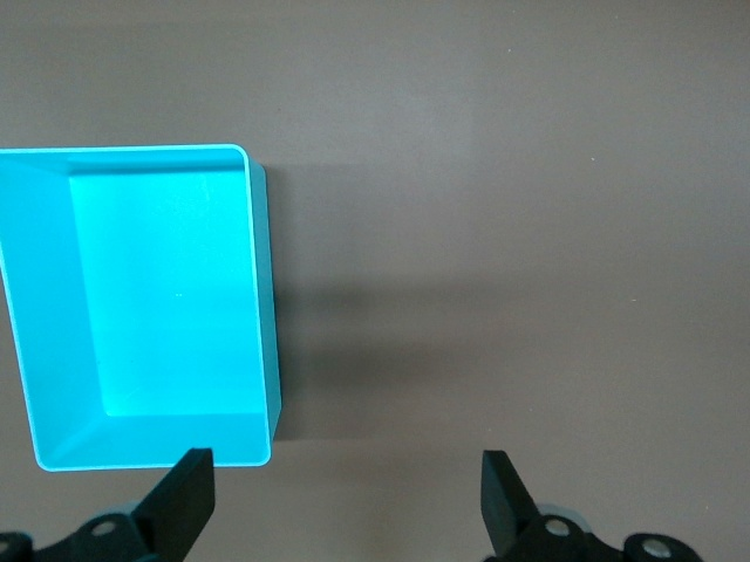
What planar nudge makes the fingers point straight at the turquoise bin at 259,293?
(1) right by 4.2 inches, up by 1.2 inches
(2) left by 4.2 inches, up by 1.2 inches
(3) right by 4.2 inches, down by 1.2 inches
(4) left by 4.2 inches, down by 1.2 inches
2
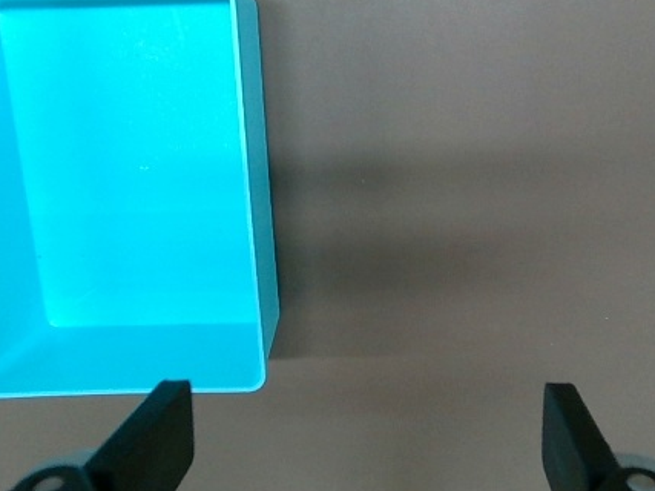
What planar nudge makes the fingers point straight at the cyan bin at 252,177?
(1) right by 4.2 inches, down by 1.2 inches
(2) left by 4.2 inches, down by 1.2 inches
(3) right by 4.2 inches, up by 1.2 inches
(4) left by 4.2 inches, up by 1.2 inches
4
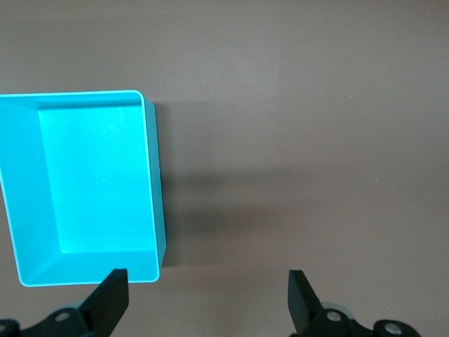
What planar nudge makes the fingers point straight at the bin at 151,176?
(1) left by 4.4 inches, down by 1.2 inches
(2) left by 4.4 inches, up by 1.2 inches
(3) right by 4.4 inches, down by 1.2 inches
(4) right by 4.4 inches, up by 1.2 inches
2
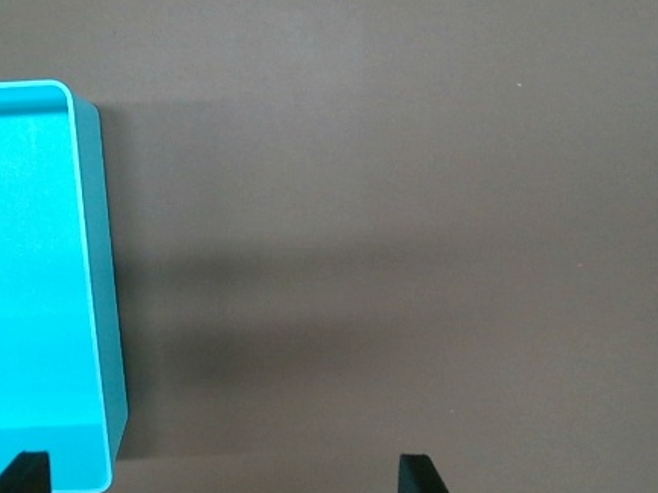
What planar nudge makes the fingers point straight at the bin at 101,265?
(1) right by 4.9 inches, up by 0.6 inches
(2) left by 4.9 inches, up by 0.6 inches
2
